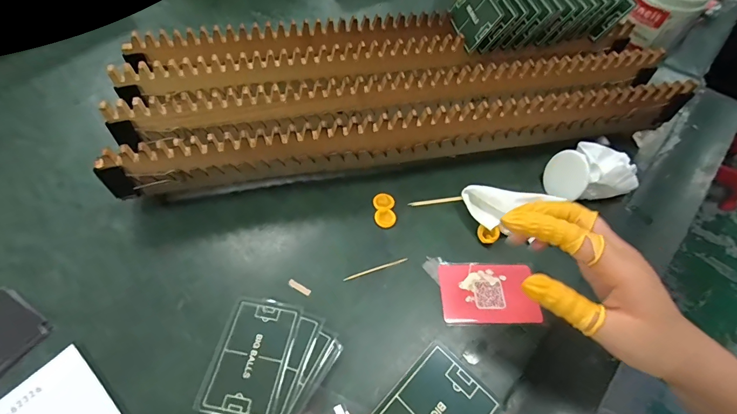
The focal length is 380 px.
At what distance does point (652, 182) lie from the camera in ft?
1.388

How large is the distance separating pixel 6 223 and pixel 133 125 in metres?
0.157

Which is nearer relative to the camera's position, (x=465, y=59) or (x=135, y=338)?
(x=135, y=338)

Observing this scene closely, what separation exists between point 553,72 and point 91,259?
1.627ft

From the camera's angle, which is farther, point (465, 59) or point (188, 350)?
point (465, 59)

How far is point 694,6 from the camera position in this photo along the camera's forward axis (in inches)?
19.63

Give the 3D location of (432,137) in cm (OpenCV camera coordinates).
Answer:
(6.4, -6.9, 37.6)

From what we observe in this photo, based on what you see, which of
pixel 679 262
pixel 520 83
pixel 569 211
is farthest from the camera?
pixel 679 262

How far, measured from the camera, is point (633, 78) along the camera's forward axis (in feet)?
1.418

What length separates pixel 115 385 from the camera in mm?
289

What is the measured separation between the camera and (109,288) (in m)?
0.330

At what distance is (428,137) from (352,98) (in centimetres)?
8.8

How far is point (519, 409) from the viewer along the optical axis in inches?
11.89

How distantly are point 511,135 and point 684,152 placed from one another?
0.236 metres

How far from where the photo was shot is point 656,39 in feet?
1.786

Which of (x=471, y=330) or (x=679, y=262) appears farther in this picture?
(x=679, y=262)

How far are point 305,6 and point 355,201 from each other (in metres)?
0.369

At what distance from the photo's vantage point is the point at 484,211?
38.2 centimetres

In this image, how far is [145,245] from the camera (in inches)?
13.95

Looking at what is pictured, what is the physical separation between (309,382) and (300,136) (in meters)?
0.207

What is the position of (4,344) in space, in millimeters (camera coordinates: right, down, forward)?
(-290, 110, 302)

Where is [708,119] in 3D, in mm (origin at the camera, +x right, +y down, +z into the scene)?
(437, -112, 489)

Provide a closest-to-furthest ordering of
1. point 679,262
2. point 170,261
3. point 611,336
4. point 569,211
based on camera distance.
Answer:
point 611,336
point 569,211
point 170,261
point 679,262
